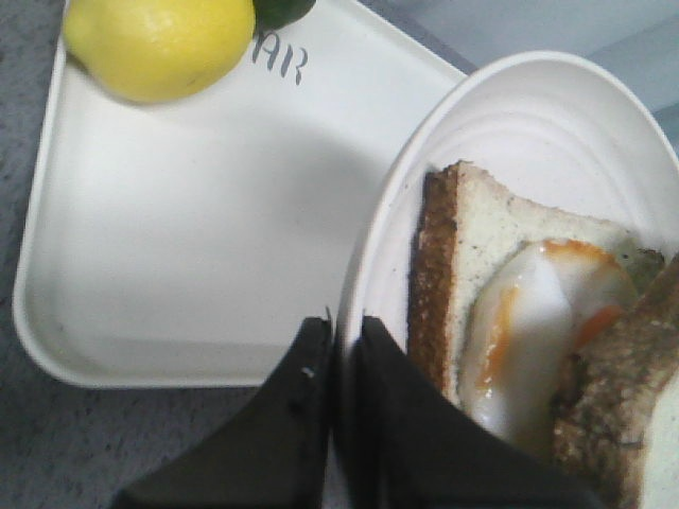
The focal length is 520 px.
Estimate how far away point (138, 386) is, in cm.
22.2
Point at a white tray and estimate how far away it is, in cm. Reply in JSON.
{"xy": [194, 223], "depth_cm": 26.1}
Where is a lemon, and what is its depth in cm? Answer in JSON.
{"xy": [152, 50], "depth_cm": 21.4}
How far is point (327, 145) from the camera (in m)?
0.35
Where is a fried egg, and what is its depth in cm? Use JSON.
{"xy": [562, 291], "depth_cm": 17.8}
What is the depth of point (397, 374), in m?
0.09
